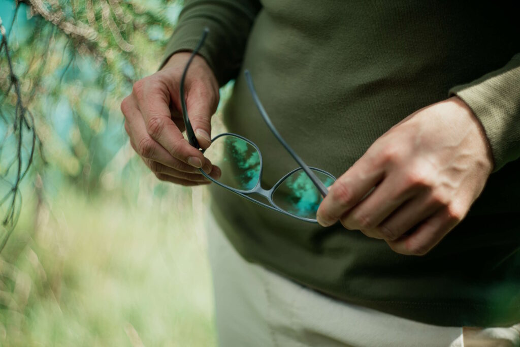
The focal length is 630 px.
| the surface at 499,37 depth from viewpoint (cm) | 52.9 |
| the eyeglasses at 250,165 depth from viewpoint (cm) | 60.8 |
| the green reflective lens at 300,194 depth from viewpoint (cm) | 56.6 |
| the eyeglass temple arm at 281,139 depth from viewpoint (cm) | 48.3 |
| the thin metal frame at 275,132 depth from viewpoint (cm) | 48.6 |
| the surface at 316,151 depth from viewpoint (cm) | 57.6 |
